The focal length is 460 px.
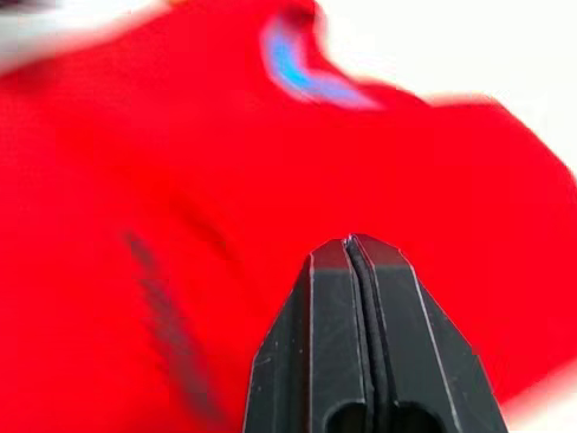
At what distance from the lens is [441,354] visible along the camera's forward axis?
61 mm

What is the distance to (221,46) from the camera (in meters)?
0.22

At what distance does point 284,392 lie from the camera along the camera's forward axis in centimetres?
5.9

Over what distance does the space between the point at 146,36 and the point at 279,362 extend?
0.662 feet

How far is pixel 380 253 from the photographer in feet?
0.26

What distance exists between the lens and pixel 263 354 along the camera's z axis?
66 millimetres

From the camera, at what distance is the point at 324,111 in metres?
0.19

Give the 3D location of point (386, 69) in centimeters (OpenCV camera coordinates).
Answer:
(5.1, -7.7, 24.1)

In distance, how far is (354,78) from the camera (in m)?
0.21

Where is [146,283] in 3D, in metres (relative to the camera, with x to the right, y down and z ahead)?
(-0.041, 0.019, 0.137)

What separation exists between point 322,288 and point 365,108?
0.14 meters

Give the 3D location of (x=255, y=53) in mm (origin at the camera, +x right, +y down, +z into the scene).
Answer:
(-15, -76, 220)

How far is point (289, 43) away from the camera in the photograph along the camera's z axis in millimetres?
227

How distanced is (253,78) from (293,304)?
158 mm

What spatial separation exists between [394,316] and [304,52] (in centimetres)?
18.6

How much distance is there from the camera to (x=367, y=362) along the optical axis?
0.06 m

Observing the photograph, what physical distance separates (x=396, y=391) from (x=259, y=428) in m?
0.02
